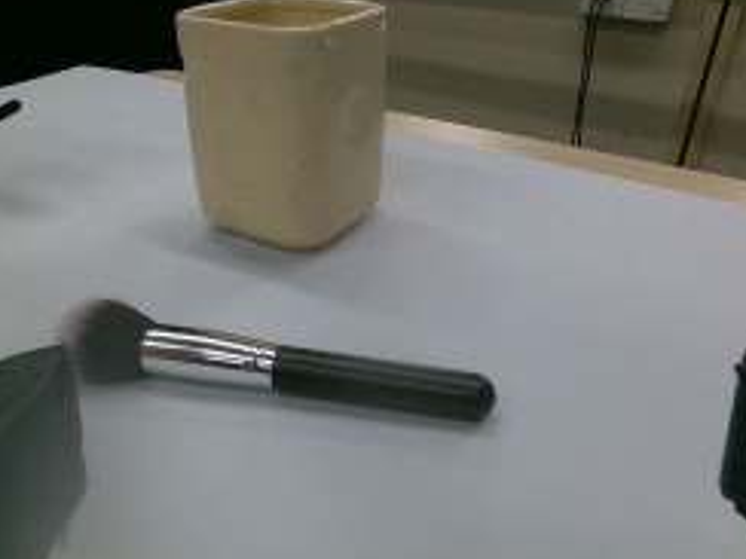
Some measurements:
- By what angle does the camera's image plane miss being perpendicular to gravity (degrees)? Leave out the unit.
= 59
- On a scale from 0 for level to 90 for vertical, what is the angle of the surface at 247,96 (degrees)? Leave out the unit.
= 88
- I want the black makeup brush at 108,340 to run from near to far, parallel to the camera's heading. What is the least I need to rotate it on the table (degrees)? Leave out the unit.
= 83
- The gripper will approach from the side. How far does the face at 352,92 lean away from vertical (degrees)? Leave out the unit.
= 1
